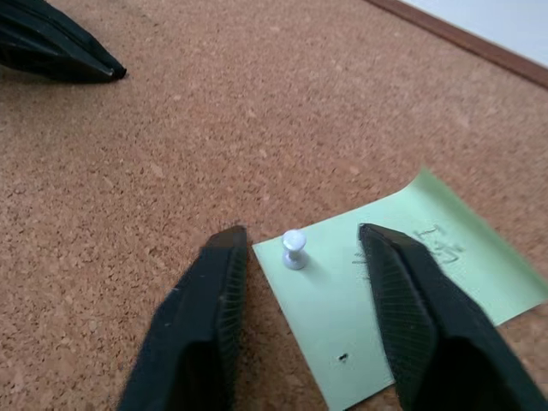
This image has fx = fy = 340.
Query: I want to know how far the green note at (340, 295) is from the camera.
Result: about 9.7 centimeters
Query: how much further back is the spot at (155, 190) compared to the spot at (250, 308)
Result: about 2.5 centimeters
Query: I'd like to know the distance between the white pushpin at (294, 248) and the spot at (250, 308).
Result: about 2.1 centimeters
Query: Checking: how far is the spot at (319, 360) from my camera right now?
Result: about 8.6 centimeters
Query: i need the depth for the white pushpin at (294, 248)
Result: about 9.3 centimeters
Query: Give an estimate of the distance between the green note at (340, 295) and the spot at (169, 253).
Result: about 5.3 centimeters
